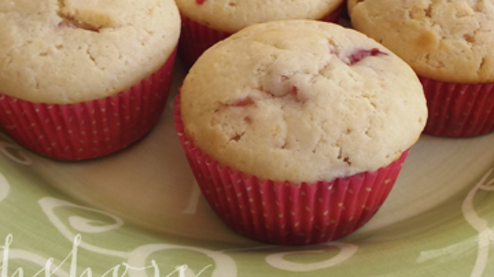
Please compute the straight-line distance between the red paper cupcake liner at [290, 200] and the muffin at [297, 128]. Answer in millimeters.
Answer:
22 mm
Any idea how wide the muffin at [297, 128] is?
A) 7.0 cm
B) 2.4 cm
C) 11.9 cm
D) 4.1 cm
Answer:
A)
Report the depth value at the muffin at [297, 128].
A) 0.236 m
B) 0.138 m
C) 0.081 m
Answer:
A)
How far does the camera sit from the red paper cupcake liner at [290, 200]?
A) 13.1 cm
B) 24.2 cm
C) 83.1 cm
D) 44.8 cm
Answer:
B)
